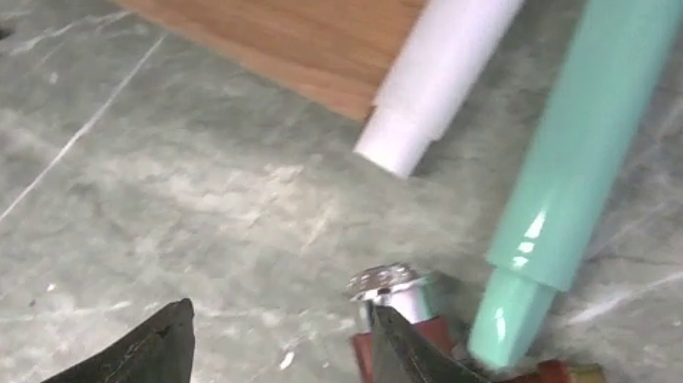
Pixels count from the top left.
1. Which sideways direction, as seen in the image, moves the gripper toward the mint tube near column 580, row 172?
right
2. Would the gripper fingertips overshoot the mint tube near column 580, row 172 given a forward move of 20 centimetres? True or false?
true
